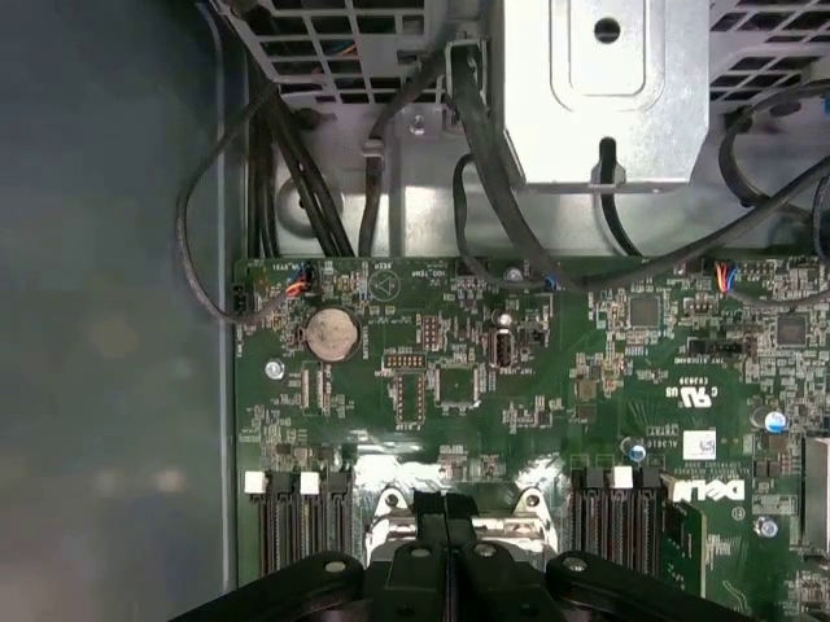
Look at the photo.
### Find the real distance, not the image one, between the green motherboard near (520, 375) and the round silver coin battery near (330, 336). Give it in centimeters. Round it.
8 cm.

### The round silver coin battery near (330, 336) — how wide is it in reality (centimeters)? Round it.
2 cm.

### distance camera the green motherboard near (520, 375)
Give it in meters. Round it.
0.20 m.

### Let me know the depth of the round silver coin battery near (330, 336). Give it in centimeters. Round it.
20 cm.

